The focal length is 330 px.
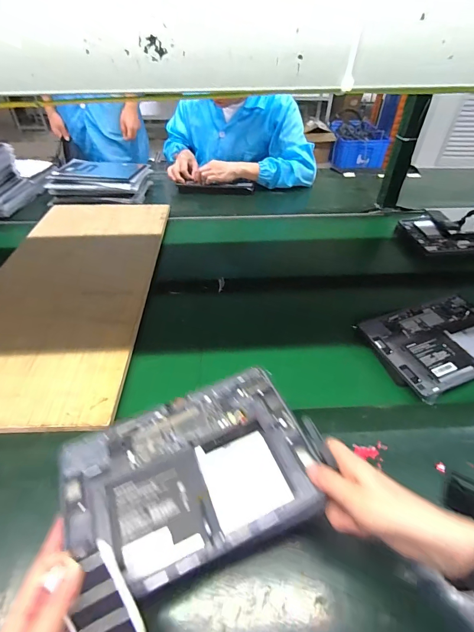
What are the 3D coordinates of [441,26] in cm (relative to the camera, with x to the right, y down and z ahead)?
(12.4, -17.5, 20.0)

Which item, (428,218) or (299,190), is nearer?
(428,218)

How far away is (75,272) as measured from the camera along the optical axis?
2.352 feet

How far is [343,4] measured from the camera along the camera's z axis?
19.1 centimetres

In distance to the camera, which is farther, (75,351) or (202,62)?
(75,351)

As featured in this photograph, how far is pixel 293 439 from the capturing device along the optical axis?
0.36 meters

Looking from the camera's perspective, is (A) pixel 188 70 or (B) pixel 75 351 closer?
(A) pixel 188 70

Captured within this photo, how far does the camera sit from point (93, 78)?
207mm

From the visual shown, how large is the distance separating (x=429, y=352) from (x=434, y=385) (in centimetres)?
7.2

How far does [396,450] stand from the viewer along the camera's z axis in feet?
1.55

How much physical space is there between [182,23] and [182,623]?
0.51 metres

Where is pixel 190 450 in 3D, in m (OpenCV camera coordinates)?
(-0.052, 0.148, 0.364)

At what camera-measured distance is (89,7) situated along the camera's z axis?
187 mm

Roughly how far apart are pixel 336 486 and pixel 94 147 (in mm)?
1657

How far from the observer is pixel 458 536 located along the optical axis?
26.4 centimetres

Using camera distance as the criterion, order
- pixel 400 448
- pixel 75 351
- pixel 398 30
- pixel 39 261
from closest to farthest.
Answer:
pixel 398 30
pixel 400 448
pixel 75 351
pixel 39 261

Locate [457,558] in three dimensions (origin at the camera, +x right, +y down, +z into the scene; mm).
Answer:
(172, 190, 258)

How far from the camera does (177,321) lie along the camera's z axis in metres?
0.77

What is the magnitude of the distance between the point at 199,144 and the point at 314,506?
1.25m

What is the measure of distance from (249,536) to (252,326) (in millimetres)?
530

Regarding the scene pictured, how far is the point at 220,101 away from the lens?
43.65 inches

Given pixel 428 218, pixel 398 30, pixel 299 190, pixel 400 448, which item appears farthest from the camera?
pixel 299 190

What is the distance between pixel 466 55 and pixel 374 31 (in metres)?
0.07
